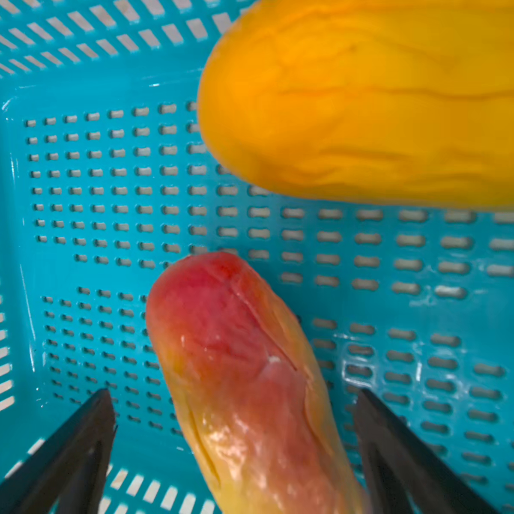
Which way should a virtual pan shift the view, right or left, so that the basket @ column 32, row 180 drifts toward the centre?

Left

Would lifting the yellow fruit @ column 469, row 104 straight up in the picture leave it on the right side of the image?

Yes

